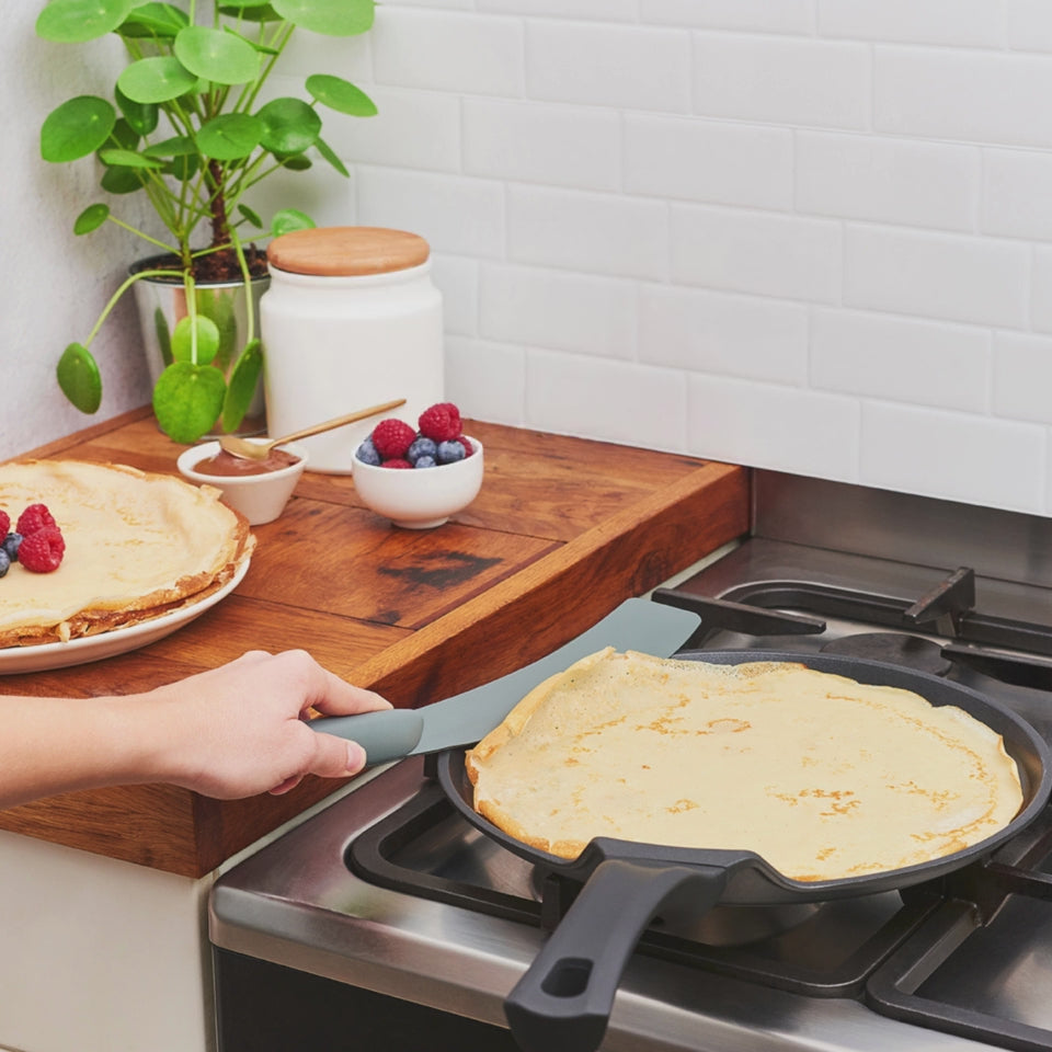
Of the spatula @ [510, 687] and the white ceramic jar @ [347, 334], the more remote from the camera is the white ceramic jar.
Of the wooden jar lid @ [347, 251] and the cooked crepe in pan @ [743, 767], the more remote from the camera is the wooden jar lid.
Of the point at [918, 838] and the silver plant pot @ [209, 304], the more remote from the camera is the silver plant pot @ [209, 304].
The point at [302, 359] lies at roughly 1.6 m from the camera.
From where the picture was taken, the gold spoon @ [316, 429] is about 1.6 m away.
The distance from the camera to the point at [603, 389] comes out to 1.7 m.
The range from the camera to the point at [464, 580] is 1.5 m.
Taking depth into account, the wooden jar lid @ [347, 251] and the cooked crepe in pan @ [743, 767] are 0.5 m apart.
